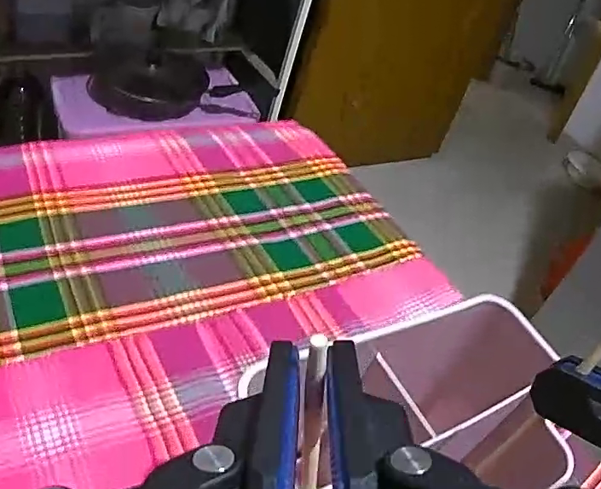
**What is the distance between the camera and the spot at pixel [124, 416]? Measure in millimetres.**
293mm

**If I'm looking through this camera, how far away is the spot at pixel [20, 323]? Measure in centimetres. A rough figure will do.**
31cm

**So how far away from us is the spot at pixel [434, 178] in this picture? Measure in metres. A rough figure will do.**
2.05m

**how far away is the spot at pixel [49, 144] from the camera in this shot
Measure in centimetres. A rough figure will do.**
47cm

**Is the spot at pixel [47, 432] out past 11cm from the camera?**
Yep

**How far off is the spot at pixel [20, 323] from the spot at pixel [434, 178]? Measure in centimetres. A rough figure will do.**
191cm

